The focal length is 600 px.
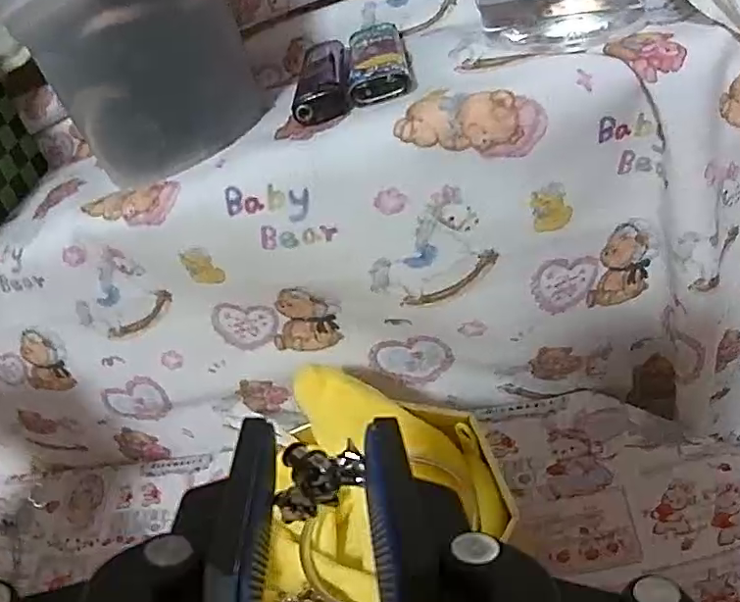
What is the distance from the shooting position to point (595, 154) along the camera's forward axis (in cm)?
19.2

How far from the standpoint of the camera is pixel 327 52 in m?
0.25

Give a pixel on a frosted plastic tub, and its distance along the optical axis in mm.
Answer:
[148, 51], 196 mm

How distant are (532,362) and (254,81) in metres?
0.17

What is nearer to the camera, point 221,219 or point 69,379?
point 221,219

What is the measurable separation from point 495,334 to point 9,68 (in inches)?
11.44

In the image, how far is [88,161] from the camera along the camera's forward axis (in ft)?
0.95

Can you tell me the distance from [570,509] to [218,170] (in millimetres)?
188

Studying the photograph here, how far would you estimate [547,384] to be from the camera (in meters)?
0.26

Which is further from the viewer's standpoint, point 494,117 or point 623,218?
point 623,218

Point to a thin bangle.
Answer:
(334, 585)

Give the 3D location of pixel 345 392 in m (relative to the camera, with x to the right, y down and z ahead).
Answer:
(-0.009, 0.034, 0.222)

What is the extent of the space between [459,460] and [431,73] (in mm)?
140

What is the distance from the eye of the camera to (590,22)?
0.657ft

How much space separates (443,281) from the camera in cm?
21.9

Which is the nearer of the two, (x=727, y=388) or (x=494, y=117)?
(x=494, y=117)

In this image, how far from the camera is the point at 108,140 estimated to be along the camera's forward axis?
8.49 inches

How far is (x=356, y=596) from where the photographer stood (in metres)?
0.19

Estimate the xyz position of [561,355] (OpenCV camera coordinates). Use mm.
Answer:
(81, 23, 245)
